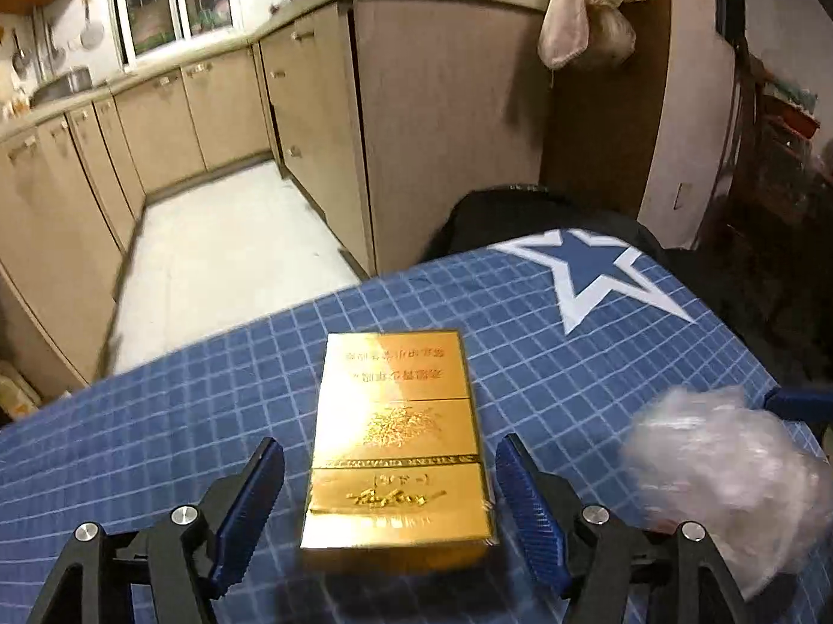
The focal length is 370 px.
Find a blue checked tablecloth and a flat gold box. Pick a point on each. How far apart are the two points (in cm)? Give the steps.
Blue checked tablecloth: pixel (90, 473), depth ~ 13.0 cm
Flat gold box: pixel (398, 444), depth ~ 11.1 cm
Offset across the image ~ 15.7 cm
Depth offset = 13.0 - 11.1 = 1.9 cm
Distance = sqrt(offset across the image**2 + depth offset**2) = sqrt(15.7**2 + 1.9**2) = 15.8 cm
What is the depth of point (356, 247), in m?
0.934
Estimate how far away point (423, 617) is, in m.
0.094
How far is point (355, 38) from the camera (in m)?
0.495
